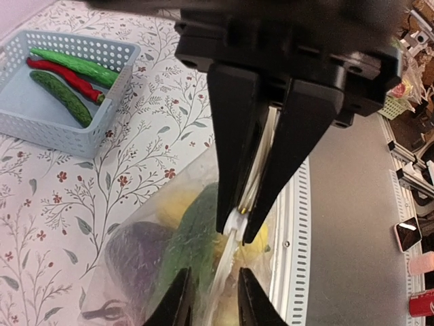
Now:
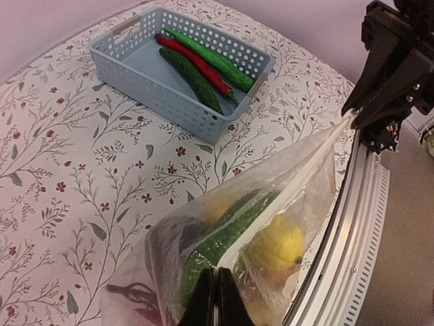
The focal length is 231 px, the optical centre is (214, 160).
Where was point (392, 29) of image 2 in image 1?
moved
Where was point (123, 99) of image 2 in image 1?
[2, 139]
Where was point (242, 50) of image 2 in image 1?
[106, 48]
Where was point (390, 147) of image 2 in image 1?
hidden
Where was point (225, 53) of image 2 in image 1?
[92, 57]
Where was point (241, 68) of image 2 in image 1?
[111, 67]
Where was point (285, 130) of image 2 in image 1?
[170, 118]
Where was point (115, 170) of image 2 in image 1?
[8, 216]
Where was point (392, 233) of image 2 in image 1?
[323, 190]
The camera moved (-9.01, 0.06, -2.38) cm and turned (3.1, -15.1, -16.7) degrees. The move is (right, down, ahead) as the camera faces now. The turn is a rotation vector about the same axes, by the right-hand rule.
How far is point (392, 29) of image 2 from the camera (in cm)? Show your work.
Same point in image 1: it moved, so can't triangulate
Depth ~ 12.1 cm
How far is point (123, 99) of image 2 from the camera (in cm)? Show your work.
Same point in image 1: (2, 139)
Lens distortion: too large to triangulate
Depth ~ 39.0 cm
